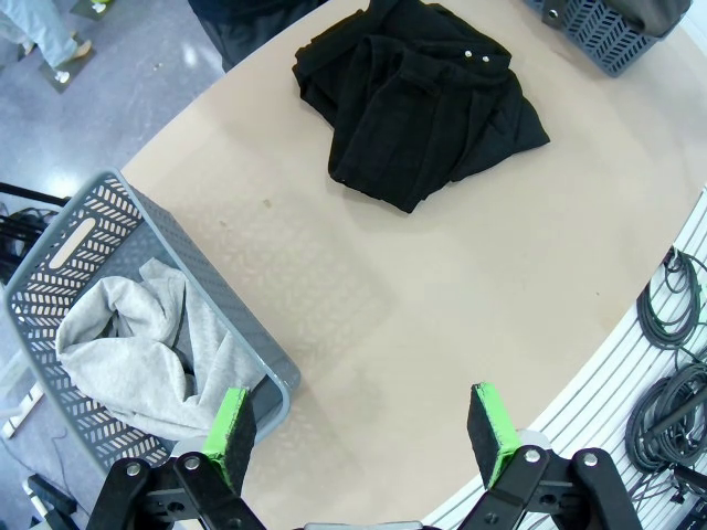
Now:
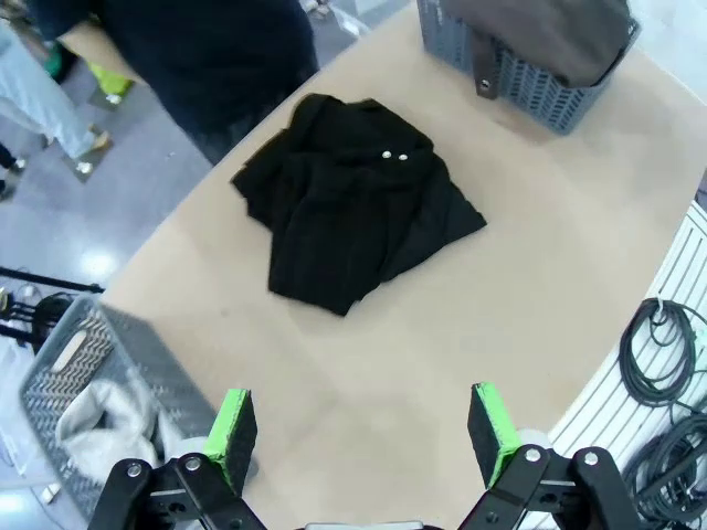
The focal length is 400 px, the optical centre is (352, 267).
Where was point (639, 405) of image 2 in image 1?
[650, 345]
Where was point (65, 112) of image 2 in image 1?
[50, 16]
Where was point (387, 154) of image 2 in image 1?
[468, 53]
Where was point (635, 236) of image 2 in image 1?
[671, 181]
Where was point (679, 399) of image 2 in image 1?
[684, 345]
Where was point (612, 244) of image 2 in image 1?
[652, 184]
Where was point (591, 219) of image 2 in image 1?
[636, 157]
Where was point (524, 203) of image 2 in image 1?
[580, 130]
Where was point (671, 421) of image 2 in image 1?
[675, 365]
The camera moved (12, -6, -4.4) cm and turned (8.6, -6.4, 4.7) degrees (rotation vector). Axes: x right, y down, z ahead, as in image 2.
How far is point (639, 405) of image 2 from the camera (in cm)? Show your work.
Match in image 1: (650, 345)
Lens distortion: too large to triangulate
Depth by eye: about 51.6 cm
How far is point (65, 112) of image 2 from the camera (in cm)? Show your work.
Match in image 1: (50, 16)
Lens distortion: too large to triangulate
Depth by eye: about 149.9 cm
